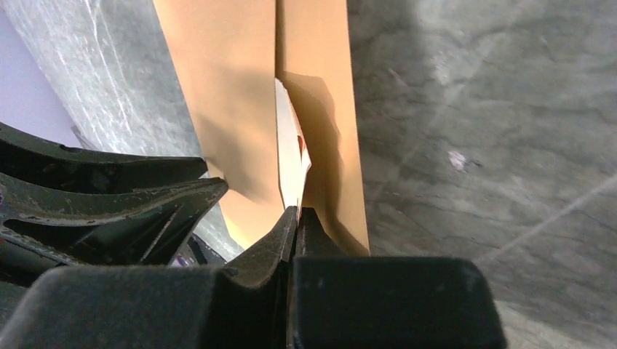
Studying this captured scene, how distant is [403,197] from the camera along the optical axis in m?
0.115

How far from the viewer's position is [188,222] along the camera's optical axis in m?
0.199

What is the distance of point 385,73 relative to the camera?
0.093 m

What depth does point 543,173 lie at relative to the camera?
0.078 metres

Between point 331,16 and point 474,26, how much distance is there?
40 millimetres

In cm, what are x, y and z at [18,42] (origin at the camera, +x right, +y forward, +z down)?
(-43.6, 46.2, -19.3)

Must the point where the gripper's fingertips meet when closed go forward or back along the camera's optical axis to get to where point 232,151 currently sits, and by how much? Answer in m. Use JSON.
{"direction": "forward", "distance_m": 0.035}

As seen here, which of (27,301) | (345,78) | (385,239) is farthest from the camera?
(385,239)

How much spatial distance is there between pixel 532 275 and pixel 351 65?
0.281ft

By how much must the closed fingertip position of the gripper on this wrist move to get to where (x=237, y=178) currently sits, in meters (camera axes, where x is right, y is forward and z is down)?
(-0.042, 0.049, -0.015)

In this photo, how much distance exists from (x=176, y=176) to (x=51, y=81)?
0.444 m

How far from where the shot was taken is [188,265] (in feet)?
1.317

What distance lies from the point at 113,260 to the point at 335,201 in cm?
11.8

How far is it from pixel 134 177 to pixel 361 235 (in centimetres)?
13.7

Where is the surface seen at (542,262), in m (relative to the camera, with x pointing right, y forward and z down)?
(0.067, 0.091, 0.026)

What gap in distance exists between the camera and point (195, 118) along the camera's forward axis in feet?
0.647

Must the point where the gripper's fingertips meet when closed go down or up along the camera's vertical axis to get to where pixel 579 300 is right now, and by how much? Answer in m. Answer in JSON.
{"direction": "down", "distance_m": 0.018}

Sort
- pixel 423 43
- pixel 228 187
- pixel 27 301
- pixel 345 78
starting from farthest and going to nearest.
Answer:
1. pixel 228 187
2. pixel 345 78
3. pixel 423 43
4. pixel 27 301

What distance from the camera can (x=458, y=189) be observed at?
0.319ft

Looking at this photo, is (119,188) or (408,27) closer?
(408,27)

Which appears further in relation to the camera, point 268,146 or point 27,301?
point 268,146

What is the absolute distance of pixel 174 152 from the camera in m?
0.260

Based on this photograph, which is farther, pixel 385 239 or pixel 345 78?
pixel 385 239

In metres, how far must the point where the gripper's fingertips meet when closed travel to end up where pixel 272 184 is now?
0.030

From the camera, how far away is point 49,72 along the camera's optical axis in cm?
45.3

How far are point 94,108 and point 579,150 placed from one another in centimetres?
45.7

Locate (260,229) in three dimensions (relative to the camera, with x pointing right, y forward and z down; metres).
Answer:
(-0.037, 0.217, 0.039)
